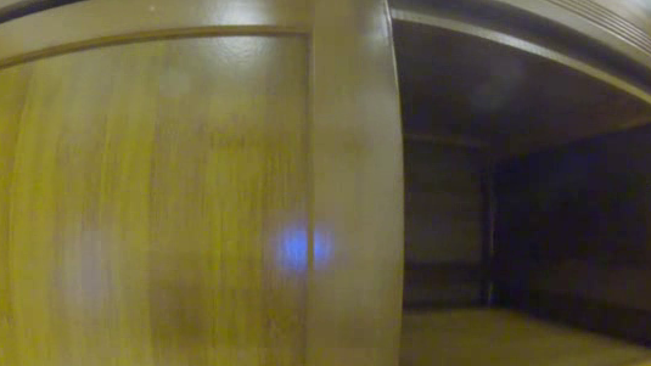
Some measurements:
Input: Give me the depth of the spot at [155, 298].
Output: Roughly 11.7 cm.
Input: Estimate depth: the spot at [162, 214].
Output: I'd say 12.5 cm.
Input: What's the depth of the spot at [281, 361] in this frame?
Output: 11.8 cm or so.
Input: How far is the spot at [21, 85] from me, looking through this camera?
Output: The depth is 12.4 cm.
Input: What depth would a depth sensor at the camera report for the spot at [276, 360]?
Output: I'd estimate 11.8 cm.
